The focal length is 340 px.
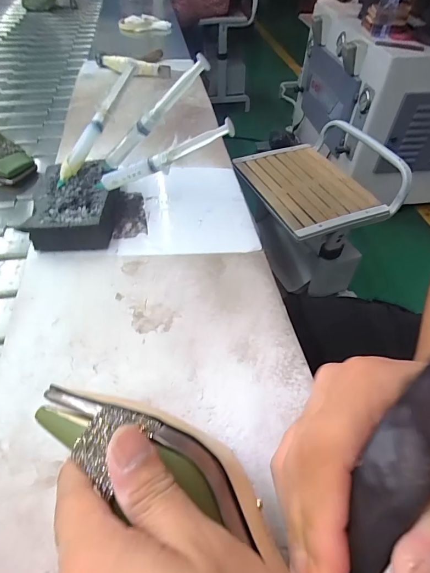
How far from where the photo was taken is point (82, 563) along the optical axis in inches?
4.58

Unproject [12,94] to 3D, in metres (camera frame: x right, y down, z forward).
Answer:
(-0.471, -0.447, 0.789)

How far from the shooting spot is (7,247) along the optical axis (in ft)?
1.436

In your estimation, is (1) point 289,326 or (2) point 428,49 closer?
(1) point 289,326

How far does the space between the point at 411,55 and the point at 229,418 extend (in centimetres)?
133.4

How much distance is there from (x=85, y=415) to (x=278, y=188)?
2.788 feet

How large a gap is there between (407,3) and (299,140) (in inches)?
30.05

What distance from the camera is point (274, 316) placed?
0.311 meters

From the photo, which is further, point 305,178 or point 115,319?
point 305,178

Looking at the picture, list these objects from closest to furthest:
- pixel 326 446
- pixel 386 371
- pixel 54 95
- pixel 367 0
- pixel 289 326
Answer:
pixel 326 446, pixel 386 371, pixel 289 326, pixel 54 95, pixel 367 0

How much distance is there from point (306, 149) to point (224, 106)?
62.11 inches

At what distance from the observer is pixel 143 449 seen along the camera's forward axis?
0.151m

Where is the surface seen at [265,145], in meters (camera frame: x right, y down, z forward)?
(0.286, -0.794, 1.906)

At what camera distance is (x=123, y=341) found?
0.956ft

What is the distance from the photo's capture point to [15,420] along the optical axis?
24.6 centimetres

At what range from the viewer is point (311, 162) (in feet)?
3.315

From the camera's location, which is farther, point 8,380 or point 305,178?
point 305,178

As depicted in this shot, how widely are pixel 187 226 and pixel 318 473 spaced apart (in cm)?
30.2

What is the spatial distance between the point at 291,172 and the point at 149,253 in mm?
728

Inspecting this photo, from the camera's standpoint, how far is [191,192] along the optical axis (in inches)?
16.68

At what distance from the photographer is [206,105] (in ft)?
2.020

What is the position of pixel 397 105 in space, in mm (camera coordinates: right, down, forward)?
(637, -630, 1173)

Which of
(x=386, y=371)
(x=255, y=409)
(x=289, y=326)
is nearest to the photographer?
(x=386, y=371)
